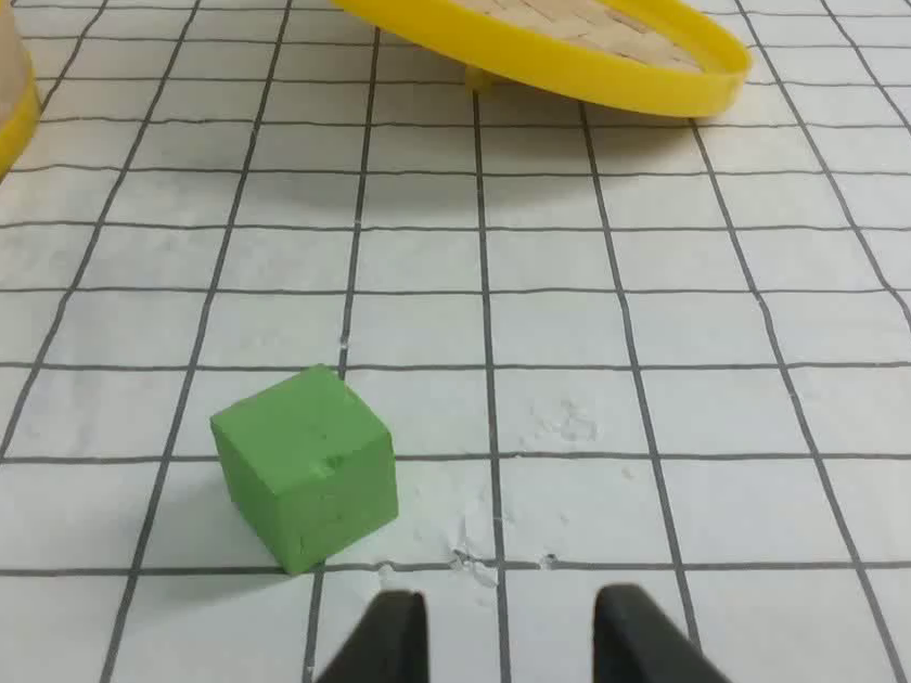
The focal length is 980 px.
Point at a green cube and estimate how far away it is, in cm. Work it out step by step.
Pixel: (305, 447)
Edges: (266, 389), (354, 540)
Size in the image = √((354 - 266)² + (540 - 389)²) = 175 px
Real size ≈ 4.7 cm
Distance from the camera = focal length × real size / size in the image = 980 × 4.7 / 175 = 26.3 cm
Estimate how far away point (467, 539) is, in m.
0.27
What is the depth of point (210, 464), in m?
0.29
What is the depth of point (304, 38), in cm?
50.7
